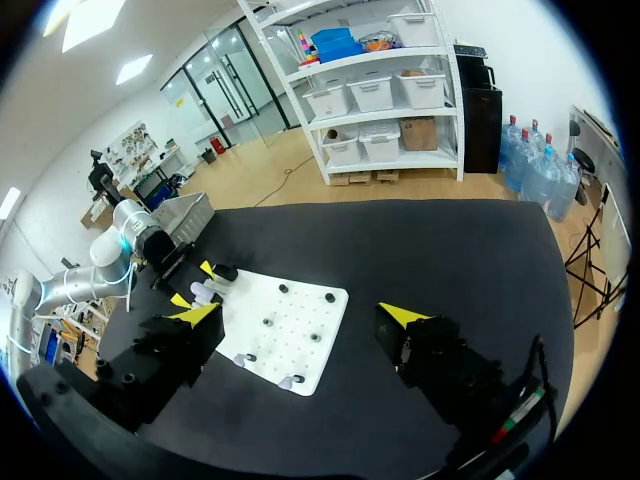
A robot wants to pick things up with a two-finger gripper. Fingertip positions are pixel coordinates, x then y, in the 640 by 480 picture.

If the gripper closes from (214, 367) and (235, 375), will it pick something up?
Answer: No

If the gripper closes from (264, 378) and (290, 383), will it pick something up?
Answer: No

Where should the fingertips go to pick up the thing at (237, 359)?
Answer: [[248, 378], [249, 344]]

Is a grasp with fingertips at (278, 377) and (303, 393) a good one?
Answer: Yes

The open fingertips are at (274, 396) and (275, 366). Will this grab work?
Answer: No

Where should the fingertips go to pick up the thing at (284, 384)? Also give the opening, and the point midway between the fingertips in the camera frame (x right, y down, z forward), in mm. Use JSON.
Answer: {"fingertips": [[294, 367], [295, 396]], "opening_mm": 40, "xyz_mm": [-16, 186, 216]}

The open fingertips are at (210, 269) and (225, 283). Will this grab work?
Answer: No

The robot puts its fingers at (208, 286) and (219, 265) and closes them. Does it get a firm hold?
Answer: Yes

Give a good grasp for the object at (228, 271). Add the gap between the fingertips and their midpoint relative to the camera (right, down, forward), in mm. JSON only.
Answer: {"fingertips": [[212, 291], [228, 260]], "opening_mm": 74, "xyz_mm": [-173, 84, 392]}

